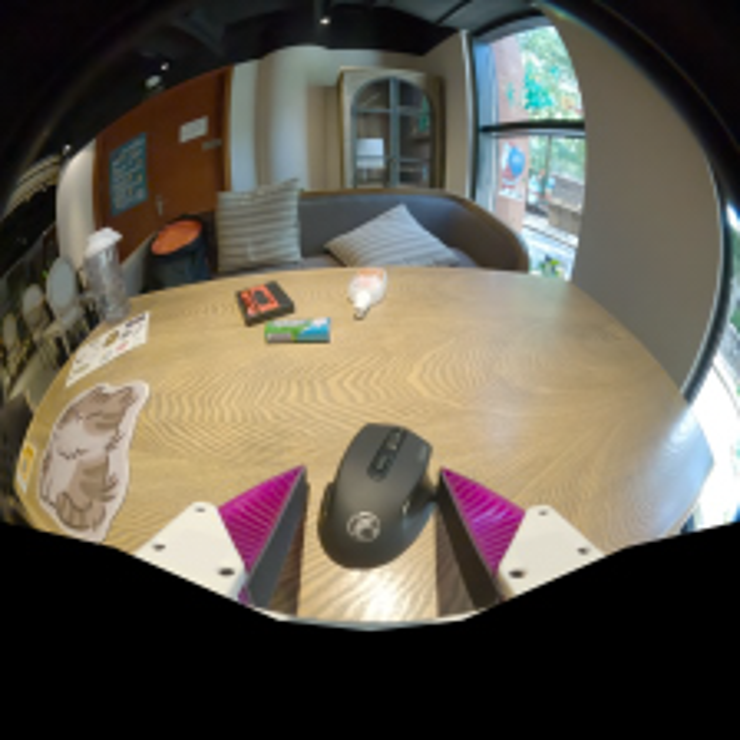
Locate a round wooden table and estimate the distance from the camera (cm). It may not be in the frame, in which case answer "not visible".
=> (497,381), 31.1 centimetres
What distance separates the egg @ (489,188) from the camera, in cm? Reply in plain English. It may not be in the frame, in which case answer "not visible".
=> not visible
What's the camera's distance to pixel (160,374), in cm? Reply in plain English.
=> The camera's distance to pixel (160,374) comes out to 31.7 centimetres.
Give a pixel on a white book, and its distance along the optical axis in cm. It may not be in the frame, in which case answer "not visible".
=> not visible
